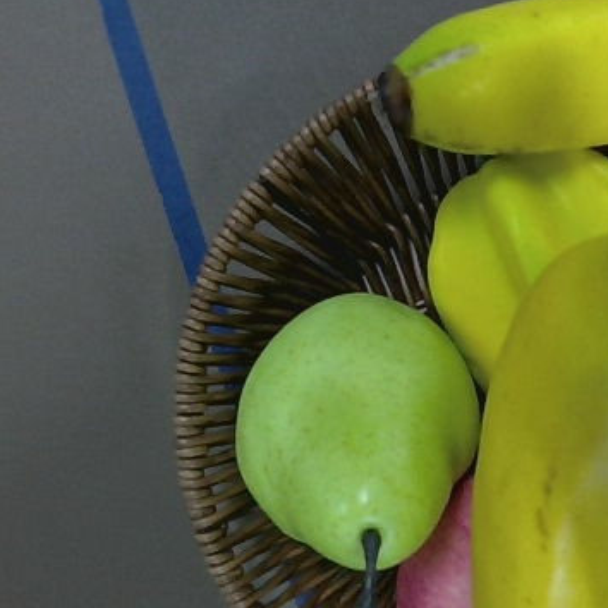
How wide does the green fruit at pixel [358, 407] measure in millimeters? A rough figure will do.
65 millimeters

